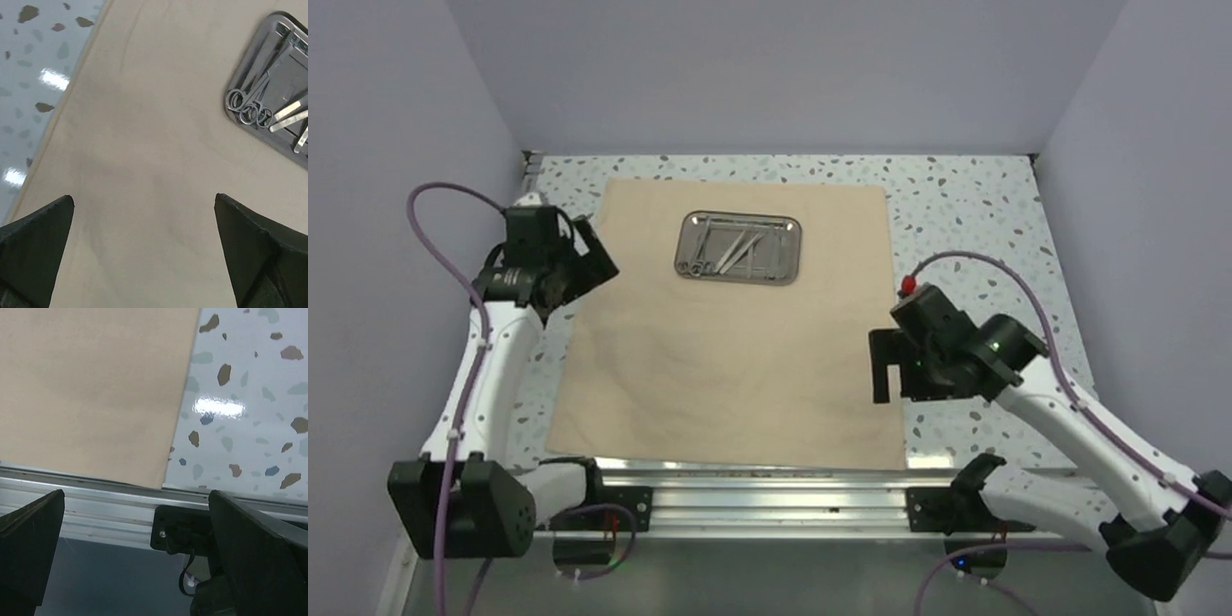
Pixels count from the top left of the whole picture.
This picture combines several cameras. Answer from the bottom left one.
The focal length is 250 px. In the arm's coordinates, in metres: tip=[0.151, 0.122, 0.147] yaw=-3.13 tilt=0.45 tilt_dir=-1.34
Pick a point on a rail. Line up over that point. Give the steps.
Rail: pixel (96, 507)
Spot straight below the gripper: (151, 428)
Error right in the image ≈ -0.070 m
Error up in the image ≈ -0.111 m
Image right, in the arm's axes = (cos(yaw), sin(yaw)) = (cos(-3.13), sin(-3.13)) = (-1.000, -0.012)
Image up, in the arm's axes = (-sin(yaw), cos(yaw)) = (0.012, -1.000)
Move = error right × image right + error up × image up = -0.070 × (-1.000, -0.012) + (-0.111) × (0.012, -1.000) = (0.069, 0.112) m
Goal = tip + move = (0.151, 0.122) + (0.069, 0.112) = (0.220, 0.234) m
Distance to move = √(0.069² + 0.112²) = 0.132 m
Lined up before moving (within 0.02 m)? 0.132 ≥ 0.02, so no
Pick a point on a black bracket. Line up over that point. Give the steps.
Black bracket: pixel (181, 532)
Spot straight below the gripper: (151, 428)
Error right in the image ≈ 0.043 m
Error up in the image ≈ -0.140 m
Image right, in the arm's axes = (cos(yaw), sin(yaw)) = (cos(-3.13), sin(-3.13)) = (-1.000, -0.012)
Image up, in the arm's axes = (-sin(yaw), cos(yaw)) = (0.012, -1.000)
Move = error right × image right + error up × image up = 0.043 × (-1.000, -0.012) + (-0.140) × (0.012, -1.000) = (-0.045, 0.139) m
Goal = tip + move = (0.151, 0.122) + (-0.045, 0.139) = (0.106, 0.261) m
Distance to move = √((-0.045)² + 0.139²) = 0.146 m
Lined up before moving (within 0.02 m)? 0.146 ≥ 0.02, so no
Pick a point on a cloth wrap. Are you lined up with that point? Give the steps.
Cloth wrap: pixel (56, 385)
Spot straight below the gripper: (151, 428)
Error right in the image ≈ -0.098 m
Error up in the image ≈ 0.045 m
Image right, in the arm's axes = (cos(yaw), sin(yaw)) = (cos(-3.13), sin(-3.13)) = (-1.000, -0.012)
Image up, in the arm's axes = (-sin(yaw), cos(yaw)) = (0.012, -1.000)
Move = error right × image right + error up × image up = -0.098 × (-1.000, -0.012) + 0.045 × (0.012, -1.000) = (0.099, -0.044) m
Goal = tip + move = (0.151, 0.122) + (0.099, -0.044) = (0.250, 0.078) m
Distance to move = √(0.099² + (-0.044)²) = 0.108 m
Lined up (within 0.02 m)? 0.108 ≥ 0.02, so no
